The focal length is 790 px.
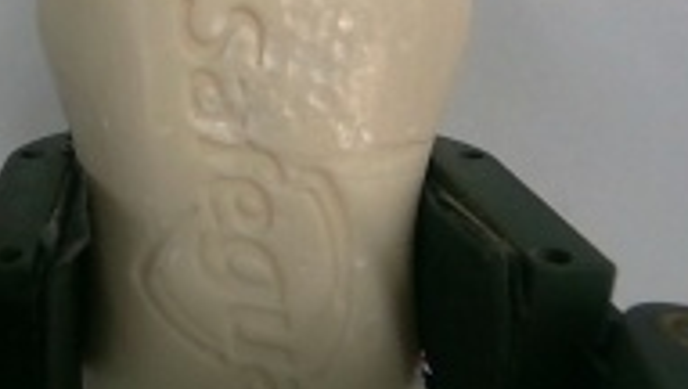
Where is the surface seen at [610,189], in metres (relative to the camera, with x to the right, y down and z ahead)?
(0.052, -0.001, 0.173)

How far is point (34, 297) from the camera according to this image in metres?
0.067

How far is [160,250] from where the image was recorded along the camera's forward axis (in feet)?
0.261

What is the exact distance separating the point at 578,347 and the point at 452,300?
1.4 centimetres

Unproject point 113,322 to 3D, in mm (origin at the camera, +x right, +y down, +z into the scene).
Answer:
(-25, 14, 83)

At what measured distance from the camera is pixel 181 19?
76 millimetres

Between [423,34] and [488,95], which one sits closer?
[423,34]

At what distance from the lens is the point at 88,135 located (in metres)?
0.081

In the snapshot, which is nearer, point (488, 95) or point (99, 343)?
point (99, 343)

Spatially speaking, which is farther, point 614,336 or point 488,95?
point 488,95

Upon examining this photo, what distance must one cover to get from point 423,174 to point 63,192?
0.041 meters

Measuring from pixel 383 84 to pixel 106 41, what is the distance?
1.14 inches

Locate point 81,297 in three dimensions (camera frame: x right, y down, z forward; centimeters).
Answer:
(-2.8, 1.1, 8.2)

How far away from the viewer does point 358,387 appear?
86mm

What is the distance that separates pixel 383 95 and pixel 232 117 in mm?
16

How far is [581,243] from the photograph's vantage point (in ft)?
0.268

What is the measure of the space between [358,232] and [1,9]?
88mm

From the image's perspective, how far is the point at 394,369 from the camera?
0.090m

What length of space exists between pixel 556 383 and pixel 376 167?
0.026m

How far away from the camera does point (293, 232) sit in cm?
8.2

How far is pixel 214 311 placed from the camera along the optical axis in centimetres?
8.1
